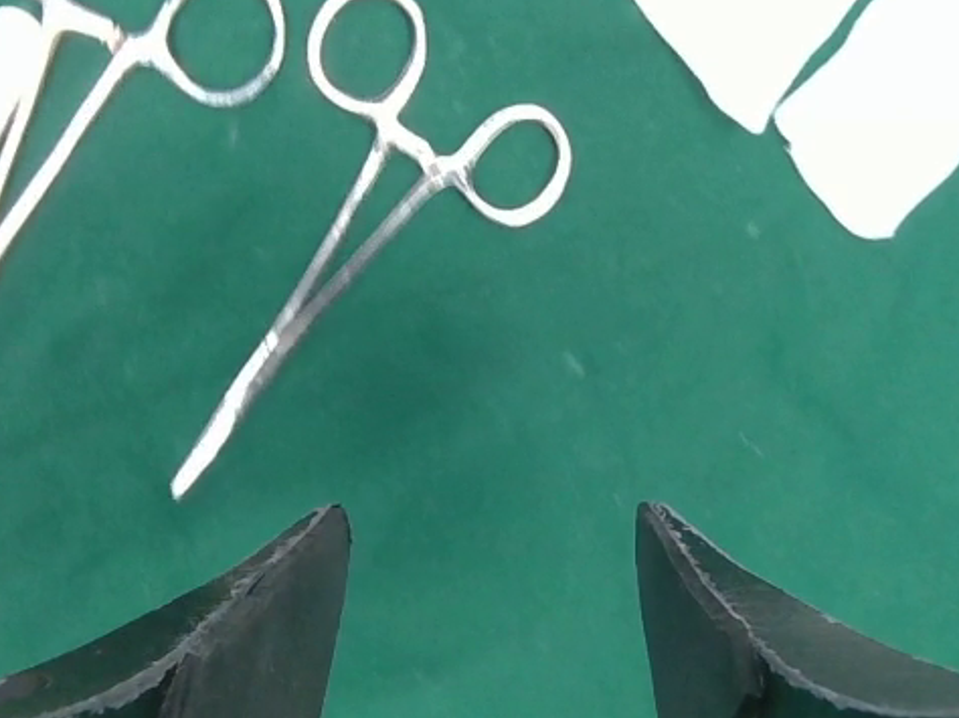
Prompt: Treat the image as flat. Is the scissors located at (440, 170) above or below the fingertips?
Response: The scissors located at (440, 170) appears above the fingertips in the image.

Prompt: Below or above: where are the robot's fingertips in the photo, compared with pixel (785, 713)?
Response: The robot's fingertips appear above pixel (785, 713) in the photo.

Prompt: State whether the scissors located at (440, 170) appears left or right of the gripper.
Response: The scissors located at (440, 170)? left.

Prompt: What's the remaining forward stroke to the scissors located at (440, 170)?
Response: Close to 8.1 cm.

